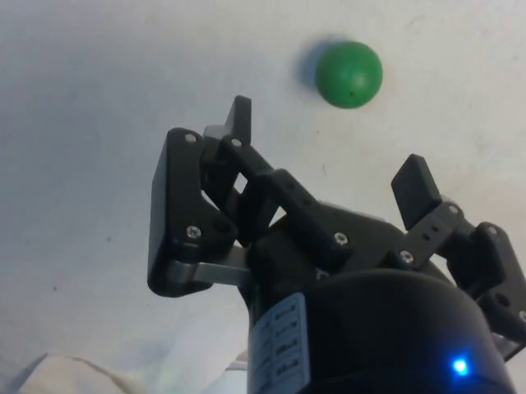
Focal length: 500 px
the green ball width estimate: 4.2 cm
